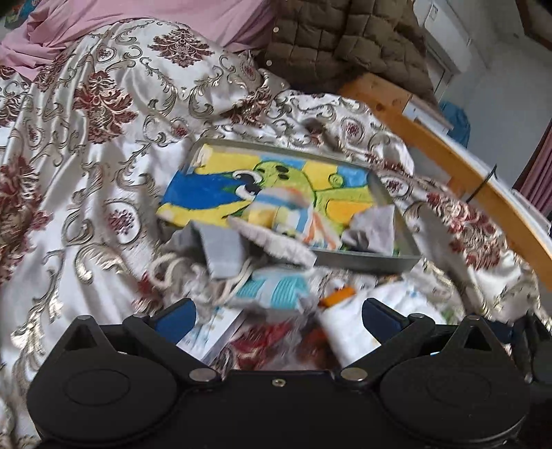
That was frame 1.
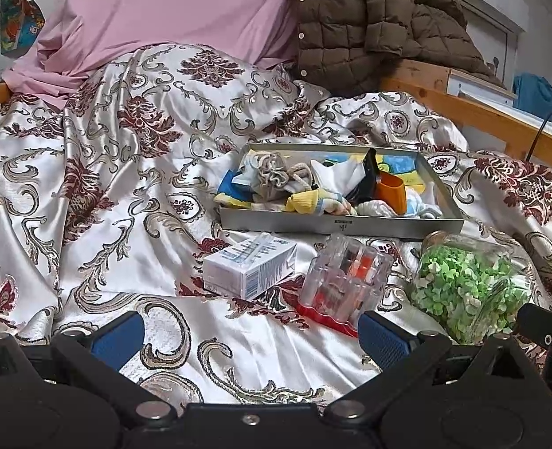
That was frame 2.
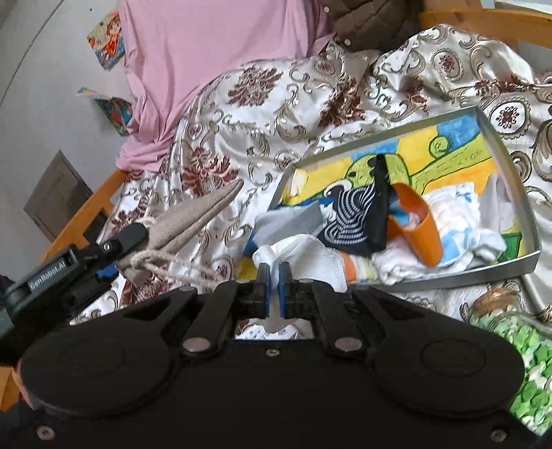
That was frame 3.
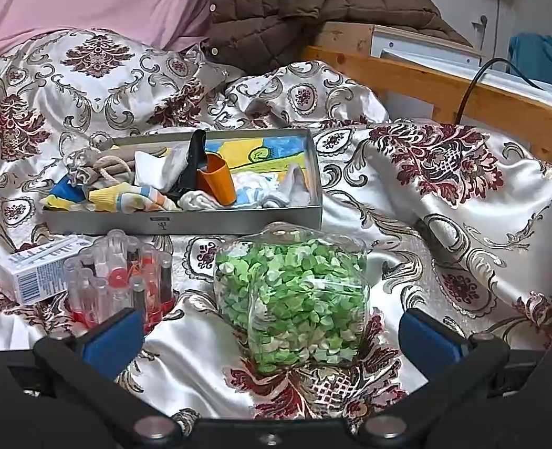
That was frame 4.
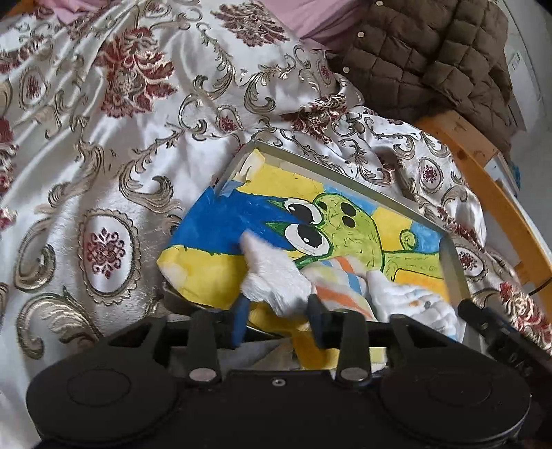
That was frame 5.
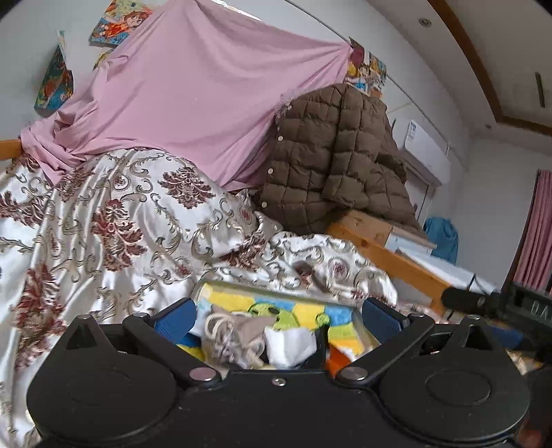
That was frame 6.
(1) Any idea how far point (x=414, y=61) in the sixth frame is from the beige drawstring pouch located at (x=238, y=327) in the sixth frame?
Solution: 240 centimetres
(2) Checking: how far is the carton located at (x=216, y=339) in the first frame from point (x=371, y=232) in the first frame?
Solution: 26 centimetres
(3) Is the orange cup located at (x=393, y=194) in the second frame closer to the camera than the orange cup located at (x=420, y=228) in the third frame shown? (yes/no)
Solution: no
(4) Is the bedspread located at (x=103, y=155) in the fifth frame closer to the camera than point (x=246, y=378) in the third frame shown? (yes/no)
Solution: no
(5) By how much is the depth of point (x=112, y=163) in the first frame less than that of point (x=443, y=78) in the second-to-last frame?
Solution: 14 centimetres
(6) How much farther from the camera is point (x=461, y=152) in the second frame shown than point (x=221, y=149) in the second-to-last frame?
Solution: 26 centimetres
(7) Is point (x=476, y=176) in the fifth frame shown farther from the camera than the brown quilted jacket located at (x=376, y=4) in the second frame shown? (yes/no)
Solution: no
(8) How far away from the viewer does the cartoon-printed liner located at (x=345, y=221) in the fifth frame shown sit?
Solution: 34 centimetres
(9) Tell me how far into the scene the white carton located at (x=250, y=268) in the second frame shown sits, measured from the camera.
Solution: 33 centimetres
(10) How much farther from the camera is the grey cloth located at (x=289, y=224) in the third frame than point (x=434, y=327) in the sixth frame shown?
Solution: 28 centimetres
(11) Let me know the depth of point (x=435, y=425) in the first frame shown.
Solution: 4 centimetres
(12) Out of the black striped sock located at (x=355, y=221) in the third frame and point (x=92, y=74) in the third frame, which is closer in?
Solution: the black striped sock located at (x=355, y=221) in the third frame
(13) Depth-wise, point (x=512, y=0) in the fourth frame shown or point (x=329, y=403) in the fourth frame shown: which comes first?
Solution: point (x=329, y=403) in the fourth frame shown
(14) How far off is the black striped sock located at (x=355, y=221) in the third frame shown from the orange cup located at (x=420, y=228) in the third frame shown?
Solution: 9 centimetres
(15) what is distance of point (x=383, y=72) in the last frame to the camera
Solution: 149 centimetres
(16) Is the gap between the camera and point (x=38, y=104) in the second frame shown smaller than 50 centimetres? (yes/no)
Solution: no
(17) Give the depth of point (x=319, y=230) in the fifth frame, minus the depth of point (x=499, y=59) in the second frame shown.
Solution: -143 centimetres
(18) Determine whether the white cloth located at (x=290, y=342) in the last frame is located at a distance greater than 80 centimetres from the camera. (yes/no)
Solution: no
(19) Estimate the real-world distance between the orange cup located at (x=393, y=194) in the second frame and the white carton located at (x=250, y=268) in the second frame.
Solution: 22 centimetres
